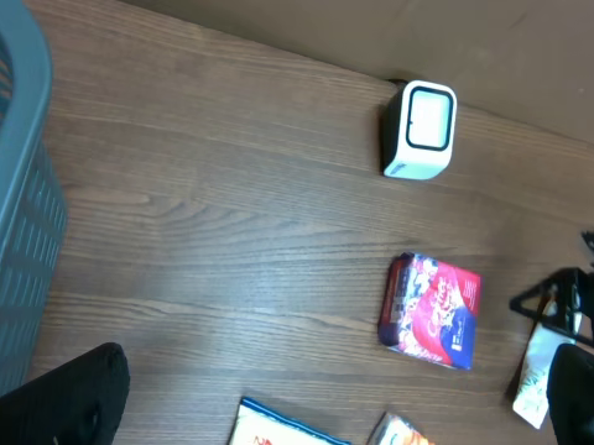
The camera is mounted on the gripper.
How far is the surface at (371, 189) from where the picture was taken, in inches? From where the picture was taken, the surface at (371, 189) is about 23.2in away.
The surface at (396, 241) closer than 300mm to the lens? no
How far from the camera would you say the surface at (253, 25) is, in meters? The estimated depth of the surface at (253, 25) from the camera is 0.555m.
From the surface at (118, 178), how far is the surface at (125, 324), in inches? The 3D distance between the surface at (118, 178) and the surface at (125, 324) comes to 6.6in.
